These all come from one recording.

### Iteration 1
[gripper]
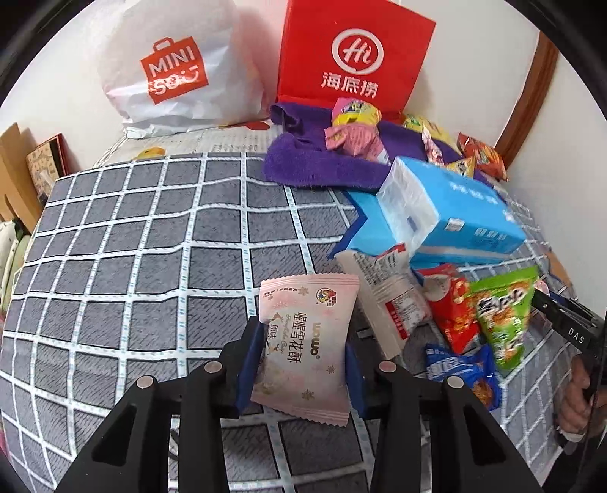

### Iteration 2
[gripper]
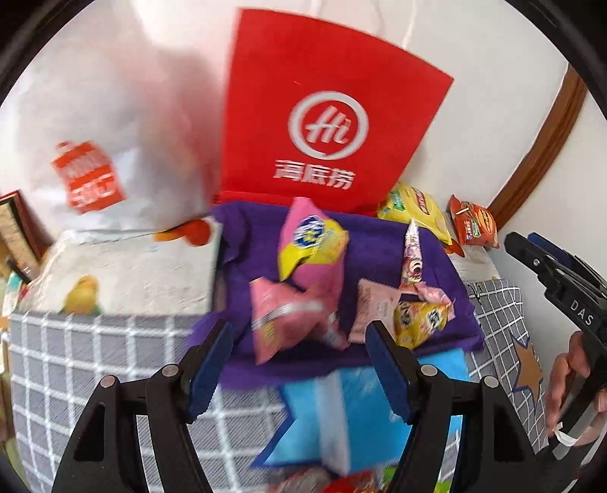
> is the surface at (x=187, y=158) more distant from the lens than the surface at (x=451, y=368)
Yes.
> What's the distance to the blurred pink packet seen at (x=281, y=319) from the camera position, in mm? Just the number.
183
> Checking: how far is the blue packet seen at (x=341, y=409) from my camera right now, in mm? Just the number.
142
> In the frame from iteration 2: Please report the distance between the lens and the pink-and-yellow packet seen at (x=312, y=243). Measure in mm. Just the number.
230
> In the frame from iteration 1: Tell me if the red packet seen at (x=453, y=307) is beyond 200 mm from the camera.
No.
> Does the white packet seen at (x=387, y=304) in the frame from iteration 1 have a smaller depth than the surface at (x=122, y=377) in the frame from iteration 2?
Yes.
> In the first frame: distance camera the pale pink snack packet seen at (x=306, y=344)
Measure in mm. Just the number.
99
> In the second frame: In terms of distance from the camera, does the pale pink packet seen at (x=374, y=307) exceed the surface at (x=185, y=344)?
Yes.
